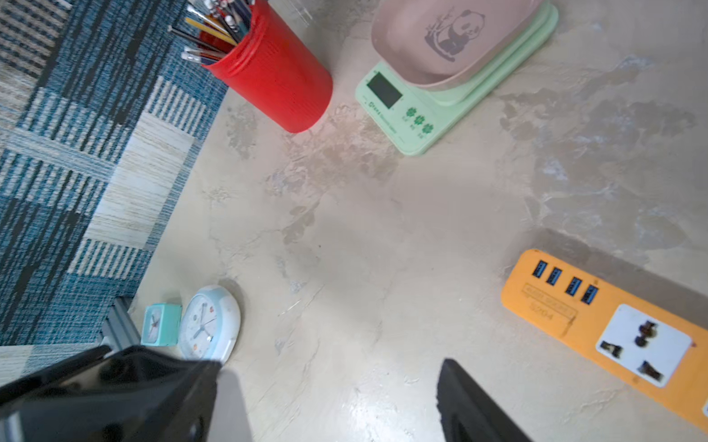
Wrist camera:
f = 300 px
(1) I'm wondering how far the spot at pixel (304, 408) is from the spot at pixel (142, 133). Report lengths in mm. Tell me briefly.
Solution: Between the spot at pixel (142, 133) and the spot at pixel (304, 408), the distance is 545 millimetres.
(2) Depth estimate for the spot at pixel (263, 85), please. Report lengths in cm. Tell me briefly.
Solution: The camera is separated from the spot at pixel (263, 85) by 36.3 centimetres.
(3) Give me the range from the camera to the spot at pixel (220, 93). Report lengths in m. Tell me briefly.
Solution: From where the picture was taken, the spot at pixel (220, 93) is about 0.640 metres away.
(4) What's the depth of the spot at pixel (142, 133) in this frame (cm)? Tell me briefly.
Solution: Measured from the camera, the spot at pixel (142, 133) is 55.2 centimetres away.
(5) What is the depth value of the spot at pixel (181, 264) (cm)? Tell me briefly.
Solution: The distance from the camera to the spot at pixel (181, 264) is 52.7 centimetres.
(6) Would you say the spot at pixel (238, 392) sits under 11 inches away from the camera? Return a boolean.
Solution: false
